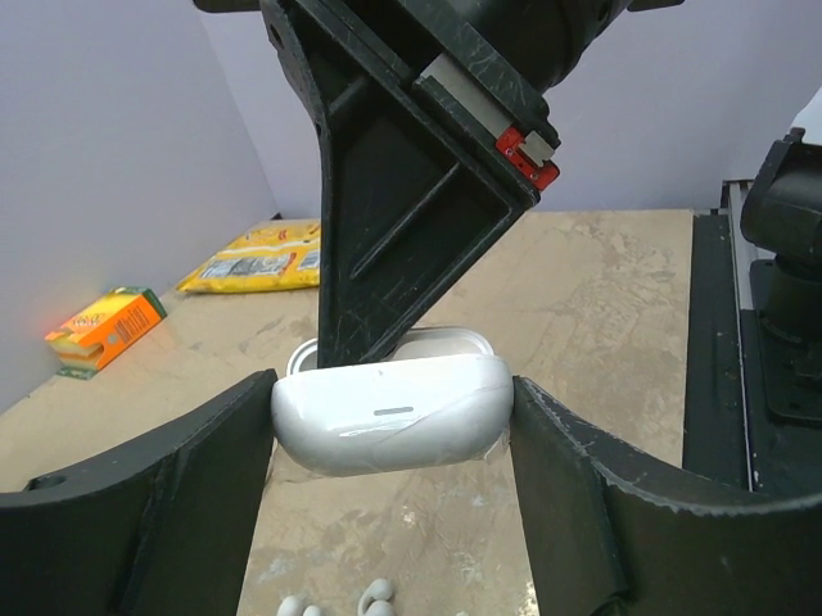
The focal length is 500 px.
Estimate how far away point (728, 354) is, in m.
0.404
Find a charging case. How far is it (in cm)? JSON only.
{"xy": [432, 404], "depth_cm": 12.6}
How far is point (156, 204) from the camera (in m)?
0.737
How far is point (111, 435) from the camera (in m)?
0.494
